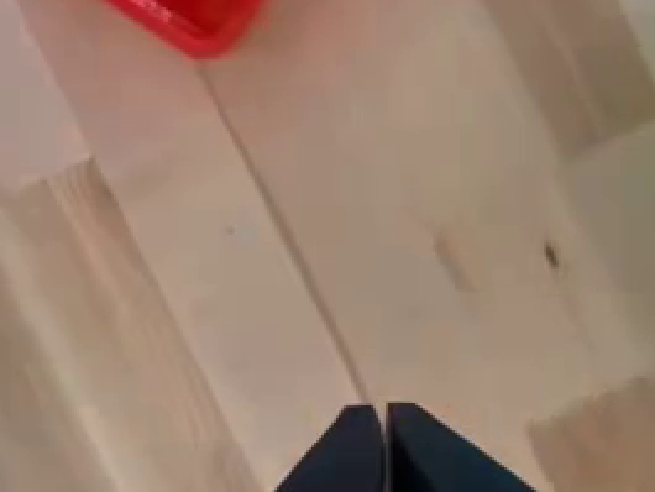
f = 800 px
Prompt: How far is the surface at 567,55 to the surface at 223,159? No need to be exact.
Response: 12 centimeters

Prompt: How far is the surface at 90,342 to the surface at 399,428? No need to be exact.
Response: 19 centimeters

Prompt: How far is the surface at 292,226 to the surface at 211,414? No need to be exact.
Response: 7 centimeters

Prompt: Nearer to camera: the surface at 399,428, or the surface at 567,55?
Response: The surface at 399,428

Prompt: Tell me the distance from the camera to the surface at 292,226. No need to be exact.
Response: 27 centimeters

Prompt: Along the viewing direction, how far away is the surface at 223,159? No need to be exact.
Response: 27 centimeters

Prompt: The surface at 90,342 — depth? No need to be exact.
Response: 26 centimeters

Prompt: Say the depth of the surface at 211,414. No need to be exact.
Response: 26 centimeters

